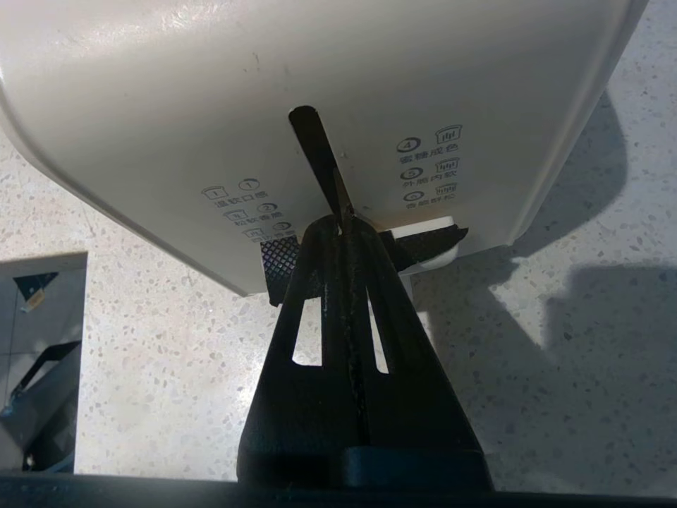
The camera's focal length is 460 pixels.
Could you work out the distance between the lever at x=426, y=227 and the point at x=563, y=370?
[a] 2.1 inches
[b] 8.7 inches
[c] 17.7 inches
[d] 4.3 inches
d
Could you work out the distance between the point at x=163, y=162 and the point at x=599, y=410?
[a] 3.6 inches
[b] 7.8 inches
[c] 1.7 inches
b
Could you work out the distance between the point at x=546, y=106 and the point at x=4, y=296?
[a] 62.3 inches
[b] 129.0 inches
a
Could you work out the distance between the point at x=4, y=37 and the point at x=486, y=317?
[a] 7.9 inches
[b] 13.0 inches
a
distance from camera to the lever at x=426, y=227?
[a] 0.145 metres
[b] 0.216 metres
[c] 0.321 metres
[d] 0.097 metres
a
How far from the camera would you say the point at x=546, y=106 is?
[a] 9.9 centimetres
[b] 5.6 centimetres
a
